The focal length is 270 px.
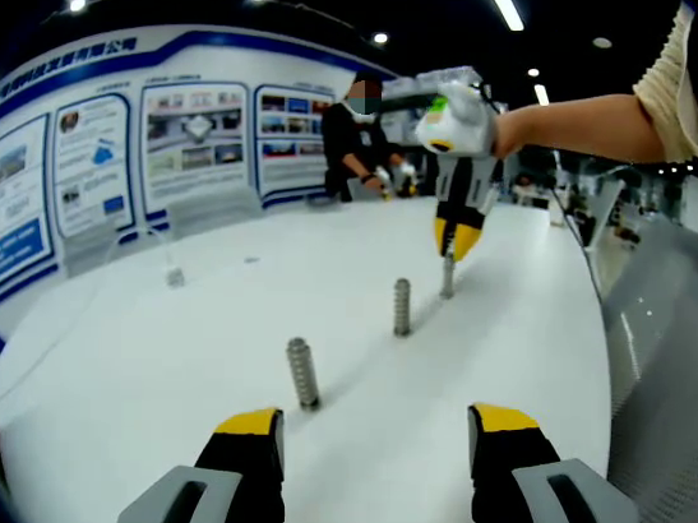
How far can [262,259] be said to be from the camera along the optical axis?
1.743ft

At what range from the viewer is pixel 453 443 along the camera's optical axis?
133 millimetres

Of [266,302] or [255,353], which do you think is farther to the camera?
[266,302]

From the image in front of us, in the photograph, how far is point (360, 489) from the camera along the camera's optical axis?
111 mm

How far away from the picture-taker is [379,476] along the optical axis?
118 millimetres

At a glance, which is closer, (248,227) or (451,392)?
(451,392)

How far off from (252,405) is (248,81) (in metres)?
2.536

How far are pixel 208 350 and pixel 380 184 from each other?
135.4 cm

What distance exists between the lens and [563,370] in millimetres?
170

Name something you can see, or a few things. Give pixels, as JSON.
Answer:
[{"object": "display wall", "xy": [151, 137]}]

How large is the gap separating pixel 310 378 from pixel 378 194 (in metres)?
1.469

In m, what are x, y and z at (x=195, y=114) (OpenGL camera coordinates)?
(-1.219, 1.176, -1.657)

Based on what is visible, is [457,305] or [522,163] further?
[522,163]

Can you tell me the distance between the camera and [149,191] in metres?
1.564

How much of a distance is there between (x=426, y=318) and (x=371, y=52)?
12.355 feet

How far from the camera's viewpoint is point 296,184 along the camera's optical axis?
8.274 feet

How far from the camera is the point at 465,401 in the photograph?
0.545ft

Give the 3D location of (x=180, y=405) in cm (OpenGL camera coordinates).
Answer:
(-14.3, -11.3, -16.9)
